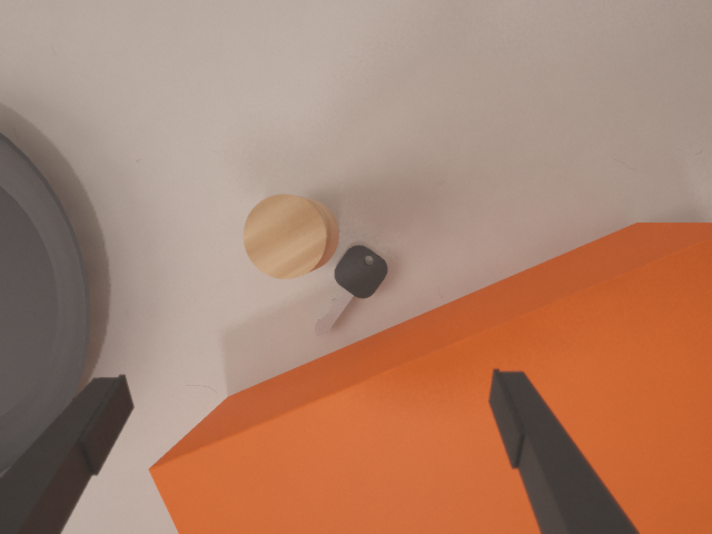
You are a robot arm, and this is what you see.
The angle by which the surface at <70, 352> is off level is 28°.
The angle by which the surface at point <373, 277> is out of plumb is 90°.
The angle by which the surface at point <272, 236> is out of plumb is 90°.
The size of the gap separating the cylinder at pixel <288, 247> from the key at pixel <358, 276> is 0.4 cm.
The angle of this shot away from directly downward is 9°.
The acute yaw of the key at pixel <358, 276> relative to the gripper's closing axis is 54°.
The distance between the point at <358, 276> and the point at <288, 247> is 3.8 cm.
